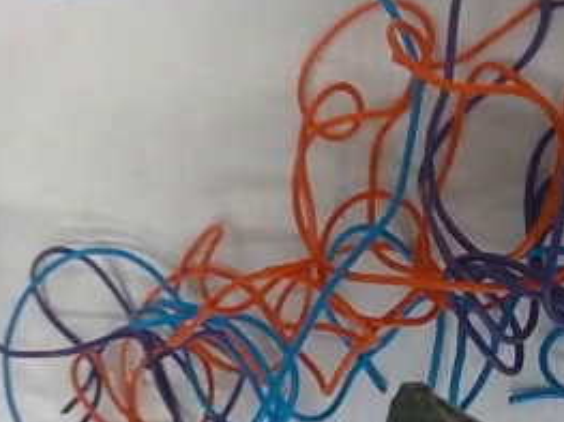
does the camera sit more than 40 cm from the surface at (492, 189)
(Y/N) N.
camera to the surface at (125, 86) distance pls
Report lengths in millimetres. 254 mm or so.
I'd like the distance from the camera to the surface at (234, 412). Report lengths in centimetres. It's roughly 25 cm from the lens.
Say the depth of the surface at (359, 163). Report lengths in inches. 9 in, roughly.
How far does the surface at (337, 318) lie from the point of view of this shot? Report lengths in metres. Looks like 0.24 m.
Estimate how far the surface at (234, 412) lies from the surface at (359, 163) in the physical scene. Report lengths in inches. Around 3 in.
